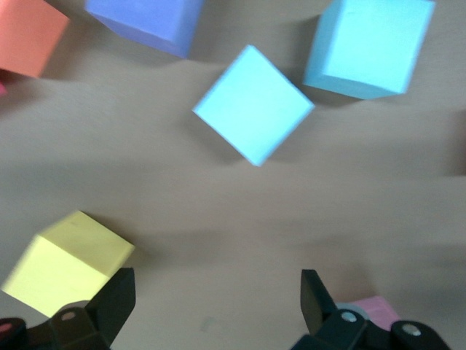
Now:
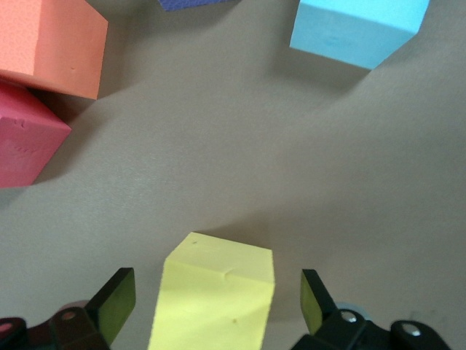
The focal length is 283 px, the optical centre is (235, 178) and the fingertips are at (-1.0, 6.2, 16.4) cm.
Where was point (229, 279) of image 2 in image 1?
[78, 263]
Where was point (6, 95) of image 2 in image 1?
out of view
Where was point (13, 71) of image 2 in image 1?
out of view
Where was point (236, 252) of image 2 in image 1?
[101, 241]
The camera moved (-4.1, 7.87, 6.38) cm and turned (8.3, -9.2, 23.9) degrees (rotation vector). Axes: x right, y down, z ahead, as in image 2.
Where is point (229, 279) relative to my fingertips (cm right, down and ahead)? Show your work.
Match in image 1: (78, 263)
Lens distortion: small
Corrected for the turn = (78, 263) rotated by (-8.3, 9.2, -23.9) degrees = (178, 351)
Parallax in y = 351 − 279 = 72 px
Pixels from centre = 351 − 178 = 173 px
Depth = (focal length × move down − pixels from centre × move ahead) ÷ parallax = (283 × 7.87 − 173 × 6.38) ÷ 72 = (2227.21 − 1103.74) ÷ 72 = 1123.47 ÷ 72 = 15.6 cm
Right of the camera = (x − centre x) × depth ÷ focal length = (229 − 235) × 15.6 ÷ 283 = -0.3 cm
Down from the camera = (y − centre y) × depth ÷ focal length = (279 − 178) × 15.6 ÷ 283 = 5.6 cm
From the fingertips = (right, down, depth) − fingertips = (-0.3, 5.6, 15.6) − (-1.0, 6.2, 16.4) = (0.7, -0.6, -0.8) cm
Between the fingers? yes
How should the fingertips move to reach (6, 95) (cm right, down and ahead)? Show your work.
Match in image 1: out of view, so can't triangulate
Estimated depth ≈ 18.6 cm
Right of the camera ≈ -15.2 cm
Down from the camera ≈ -5.5 cm
From the fingertips = (right, down, depth) − fingertips = (-15.2, -5.5, 18.6) − (-1.0, 6.2, 16.4) = (-14.2, -11.7, 2.2) cm
Between the fingers? no
